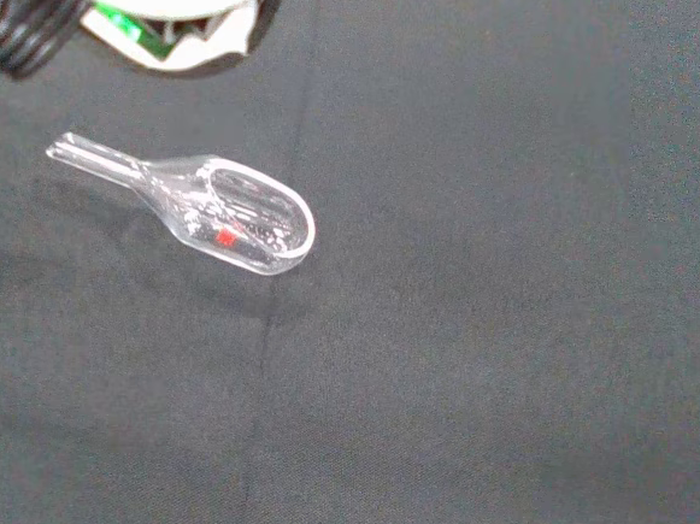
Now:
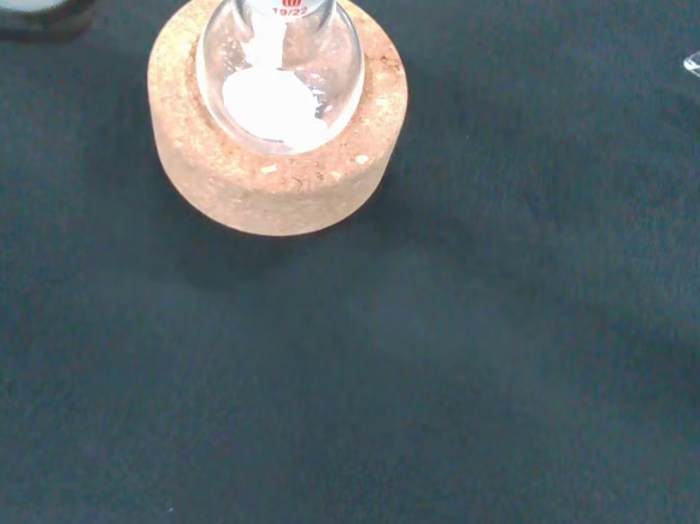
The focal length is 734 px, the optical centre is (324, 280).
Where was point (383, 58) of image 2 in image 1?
out of view
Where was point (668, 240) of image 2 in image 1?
[30, 319]
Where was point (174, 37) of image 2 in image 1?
out of view
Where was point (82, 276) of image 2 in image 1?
out of view
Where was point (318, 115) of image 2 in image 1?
out of view
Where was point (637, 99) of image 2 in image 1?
[10, 192]
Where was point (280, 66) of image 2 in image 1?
out of view
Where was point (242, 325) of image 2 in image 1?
out of view
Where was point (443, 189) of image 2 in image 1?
out of view
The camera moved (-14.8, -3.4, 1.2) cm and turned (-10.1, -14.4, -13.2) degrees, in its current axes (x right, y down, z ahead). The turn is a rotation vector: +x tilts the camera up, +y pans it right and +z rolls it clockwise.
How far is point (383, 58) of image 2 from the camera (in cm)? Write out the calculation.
Match in image 1: out of view, so can't triangulate
Depth by eye ≈ 23.2 cm
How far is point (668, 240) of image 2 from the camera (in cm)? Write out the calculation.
Match in image 1: (30, 319)
Lens distortion: small
With the camera's turn undone = (30, 319) rotated by (10.1, 14.4, 13.2) degrees = (238, 147)
Shift in x = 238 - 668 = -430 px
Pixels from centre = 238 - 324 = -86 px
Depth = (focal length * move right - pixels from centre * move ahead) / shift = (734 * (-14.8) - (-86) * 1.2) / (-430) = (-10863.2 - (-103.2)) / (-430) = -10760 / (-430) = 25.0 cm
